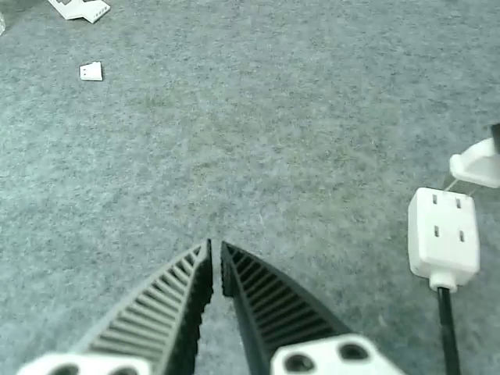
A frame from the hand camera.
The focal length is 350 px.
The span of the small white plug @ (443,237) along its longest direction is 54 mm.
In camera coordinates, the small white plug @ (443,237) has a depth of 182 mm.
